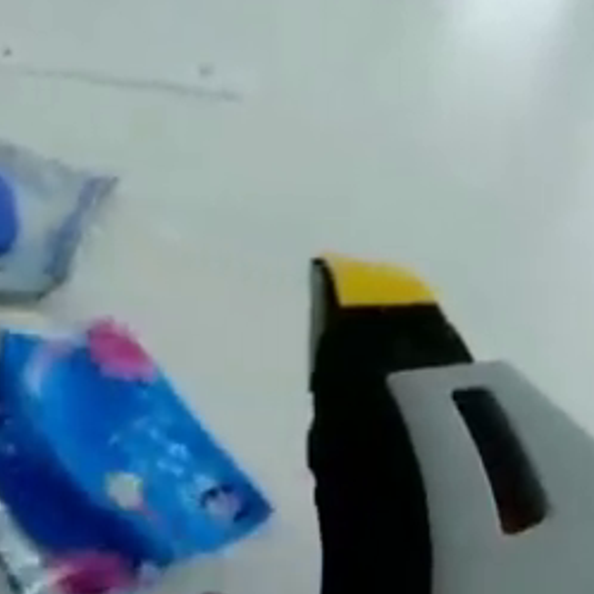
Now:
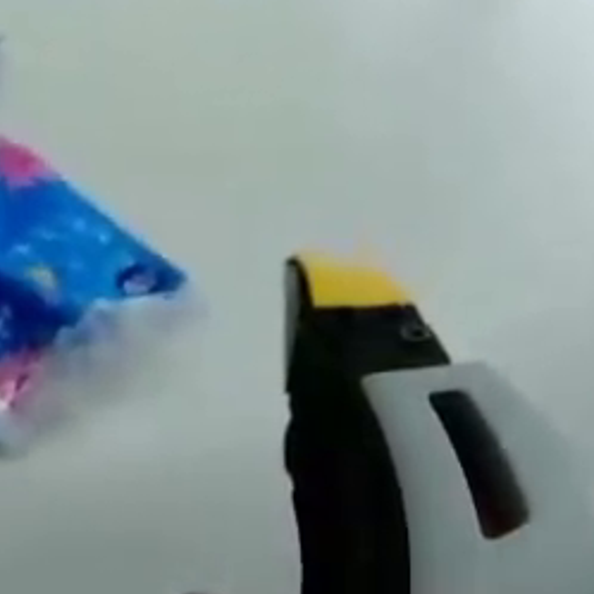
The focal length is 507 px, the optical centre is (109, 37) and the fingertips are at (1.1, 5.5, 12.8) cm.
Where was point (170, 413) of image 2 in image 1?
out of view
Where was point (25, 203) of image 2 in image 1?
[119, 399]
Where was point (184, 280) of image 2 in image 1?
[270, 511]
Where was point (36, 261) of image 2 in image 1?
[124, 466]
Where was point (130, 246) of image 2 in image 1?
[219, 465]
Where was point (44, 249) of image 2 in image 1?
[133, 456]
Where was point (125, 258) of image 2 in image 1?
[213, 480]
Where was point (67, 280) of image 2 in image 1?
[153, 496]
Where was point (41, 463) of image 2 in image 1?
out of view
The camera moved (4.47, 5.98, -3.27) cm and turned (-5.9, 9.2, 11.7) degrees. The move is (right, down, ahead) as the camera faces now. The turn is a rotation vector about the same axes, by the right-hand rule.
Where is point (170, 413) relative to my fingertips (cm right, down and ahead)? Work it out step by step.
In image 1: out of view, so can't triangulate
Depth by eye ~ 14.7 cm
Right of the camera ~ 2.2 cm
Down from the camera ~ 13.8 cm
From the fingertips = (right, down, depth) - fingertips = (2.2, 13.8, 14.7) - (1.1, 5.5, 12.8) = (1.1, 8.3, 1.9) cm
Would closing now pinch that exact spot? no
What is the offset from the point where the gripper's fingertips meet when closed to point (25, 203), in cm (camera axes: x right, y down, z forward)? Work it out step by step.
In image 1: (119, 399)
Lens distortion: too large to triangulate
Depth by eye ~ 22.9 cm
Right of the camera ~ -4.0 cm
Down from the camera ~ 7.9 cm
From the fingertips = (right, down, depth) - fingertips = (-4.0, 7.9, 22.9) - (1.1, 5.5, 12.8) = (-5.1, 2.4, 10.1) cm
Would closing now pinch that exact spot? no
